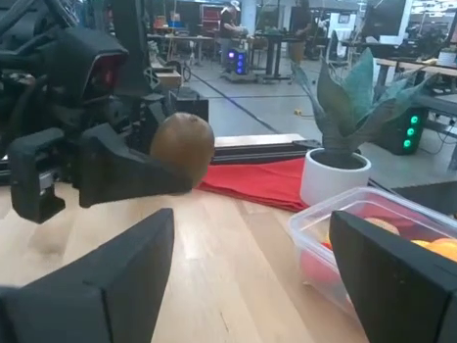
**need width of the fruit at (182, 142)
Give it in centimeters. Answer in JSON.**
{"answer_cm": 4.7}

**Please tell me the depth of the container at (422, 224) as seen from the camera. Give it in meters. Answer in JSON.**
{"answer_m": 0.376}

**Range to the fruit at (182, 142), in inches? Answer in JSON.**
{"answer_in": 9.2}

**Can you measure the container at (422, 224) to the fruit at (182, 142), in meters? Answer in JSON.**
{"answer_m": 0.315}

